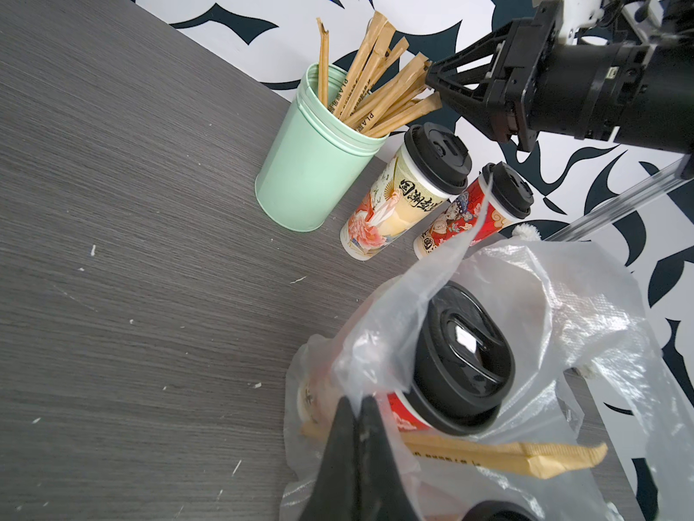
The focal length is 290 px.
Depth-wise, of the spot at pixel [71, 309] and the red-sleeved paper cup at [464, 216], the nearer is the spot at pixel [71, 309].
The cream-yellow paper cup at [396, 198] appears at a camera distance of 12.6 inches.
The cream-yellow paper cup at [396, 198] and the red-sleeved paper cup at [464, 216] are 5.7 inches apart.
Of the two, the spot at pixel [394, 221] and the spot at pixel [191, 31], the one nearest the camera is the spot at pixel [394, 221].
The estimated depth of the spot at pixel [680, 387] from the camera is 22.1 inches.
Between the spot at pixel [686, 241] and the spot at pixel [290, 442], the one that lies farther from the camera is the spot at pixel [686, 241].
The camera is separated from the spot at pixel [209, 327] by 10.5 inches.
